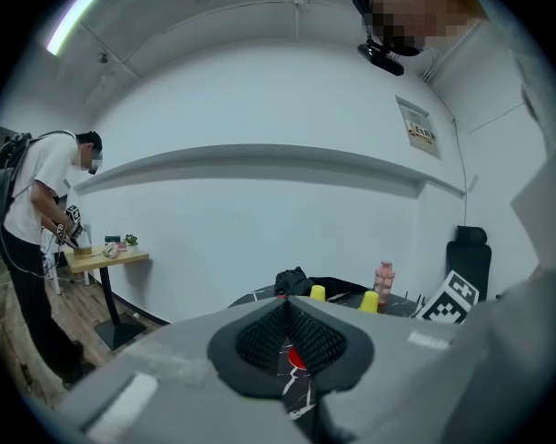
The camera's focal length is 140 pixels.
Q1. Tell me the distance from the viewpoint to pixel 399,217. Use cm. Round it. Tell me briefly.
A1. Looking through the camera, pixel 399,217 is about 81 cm away.

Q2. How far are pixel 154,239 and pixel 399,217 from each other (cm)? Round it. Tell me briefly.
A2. The segment joining pixel 154,239 and pixel 399,217 has a length of 192 cm.

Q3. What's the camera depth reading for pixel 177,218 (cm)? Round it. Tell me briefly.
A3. From where the picture was taken, pixel 177,218 is about 90 cm away.

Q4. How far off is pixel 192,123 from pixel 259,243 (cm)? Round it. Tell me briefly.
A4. The estimated distance from pixel 192,123 to pixel 259,243 is 98 cm.

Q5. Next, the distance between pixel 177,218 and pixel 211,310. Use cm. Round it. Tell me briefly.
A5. The segment joining pixel 177,218 and pixel 211,310 has a length of 74 cm.

